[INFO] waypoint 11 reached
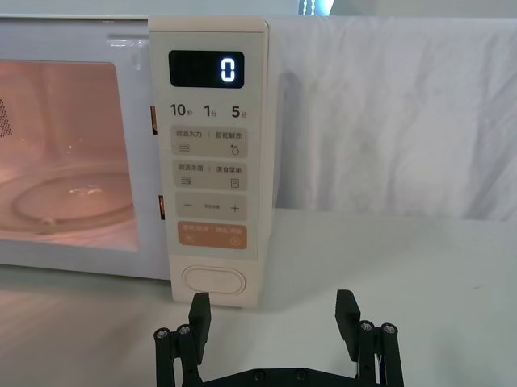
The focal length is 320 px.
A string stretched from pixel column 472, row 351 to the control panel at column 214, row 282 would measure 23 centimeters.
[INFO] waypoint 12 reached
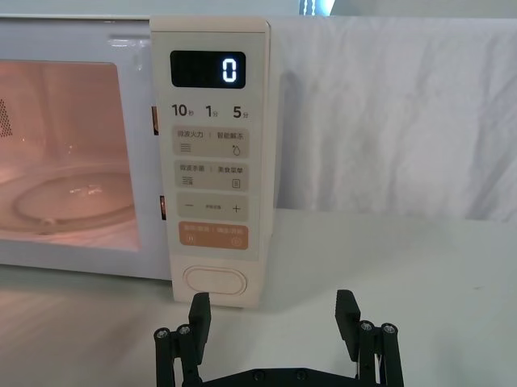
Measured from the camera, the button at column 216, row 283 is 29 centimeters away.
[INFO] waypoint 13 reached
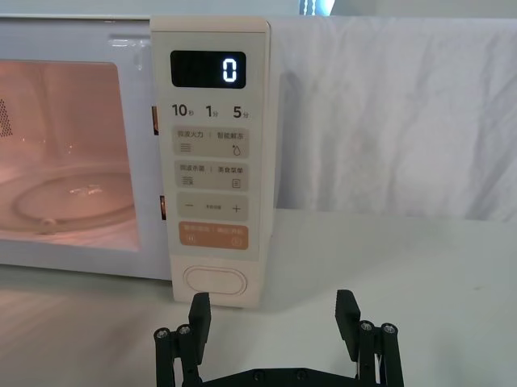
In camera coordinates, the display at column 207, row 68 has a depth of 22 centimeters.
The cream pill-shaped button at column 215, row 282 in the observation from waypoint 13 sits 29 centimeters from the camera.
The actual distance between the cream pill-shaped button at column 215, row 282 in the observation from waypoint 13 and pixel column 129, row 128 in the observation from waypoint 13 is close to 15 centimeters.
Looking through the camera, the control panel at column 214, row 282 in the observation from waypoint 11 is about 29 centimeters away.
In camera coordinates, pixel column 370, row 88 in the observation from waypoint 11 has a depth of 53 centimeters.
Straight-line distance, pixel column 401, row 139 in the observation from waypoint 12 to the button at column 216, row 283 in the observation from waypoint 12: 43 centimeters.
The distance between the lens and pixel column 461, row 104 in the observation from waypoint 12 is 52 centimeters.
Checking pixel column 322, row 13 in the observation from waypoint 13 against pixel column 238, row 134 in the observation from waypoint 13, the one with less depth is pixel column 238, row 134 in the observation from waypoint 13.
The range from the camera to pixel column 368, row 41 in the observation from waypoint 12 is 51 centimeters.
